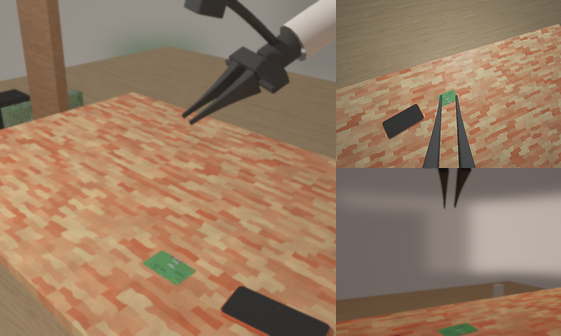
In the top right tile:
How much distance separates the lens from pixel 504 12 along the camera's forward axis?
1.814m

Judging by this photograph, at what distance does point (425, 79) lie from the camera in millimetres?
446

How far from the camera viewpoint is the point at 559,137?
1.454 feet

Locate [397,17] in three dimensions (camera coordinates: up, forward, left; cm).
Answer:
(112.2, 158.0, 85.7)

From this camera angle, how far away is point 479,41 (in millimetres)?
1624

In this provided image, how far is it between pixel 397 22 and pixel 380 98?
65.54 inches

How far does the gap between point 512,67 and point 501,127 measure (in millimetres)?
310

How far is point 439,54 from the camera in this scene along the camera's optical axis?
4.929 feet

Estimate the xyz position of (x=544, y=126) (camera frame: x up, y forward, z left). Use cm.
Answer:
(-20.3, 44.8, -45.4)

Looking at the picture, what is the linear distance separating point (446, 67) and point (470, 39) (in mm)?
1386

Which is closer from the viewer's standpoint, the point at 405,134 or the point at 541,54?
the point at 405,134

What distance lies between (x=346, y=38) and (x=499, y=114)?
7.187 feet

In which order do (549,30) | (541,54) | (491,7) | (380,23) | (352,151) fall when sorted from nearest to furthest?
(352,151)
(541,54)
(549,30)
(380,23)
(491,7)

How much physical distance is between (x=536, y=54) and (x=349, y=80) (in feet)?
6.591

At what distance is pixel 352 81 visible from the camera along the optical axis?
1.300 m

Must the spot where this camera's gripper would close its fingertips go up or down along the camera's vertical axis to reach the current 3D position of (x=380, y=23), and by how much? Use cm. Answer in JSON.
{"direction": "up", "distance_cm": 100.4}

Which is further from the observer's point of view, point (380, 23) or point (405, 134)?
point (380, 23)

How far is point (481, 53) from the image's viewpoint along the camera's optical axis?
50.2cm

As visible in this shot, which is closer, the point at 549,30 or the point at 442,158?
the point at 442,158

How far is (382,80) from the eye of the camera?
1.400ft

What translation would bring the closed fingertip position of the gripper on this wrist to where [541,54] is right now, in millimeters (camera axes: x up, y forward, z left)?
(185, 386, -527)

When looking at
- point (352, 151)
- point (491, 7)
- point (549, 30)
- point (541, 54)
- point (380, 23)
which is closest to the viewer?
point (352, 151)

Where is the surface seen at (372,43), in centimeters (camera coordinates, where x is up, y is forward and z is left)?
(61.4, 144.0, 116.4)

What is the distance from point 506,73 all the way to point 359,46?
6.377ft

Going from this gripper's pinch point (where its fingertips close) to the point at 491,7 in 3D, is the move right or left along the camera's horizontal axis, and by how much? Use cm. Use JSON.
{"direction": "right", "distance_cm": 83.2}

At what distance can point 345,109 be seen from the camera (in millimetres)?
388

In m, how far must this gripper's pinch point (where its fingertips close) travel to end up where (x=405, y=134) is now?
0.354
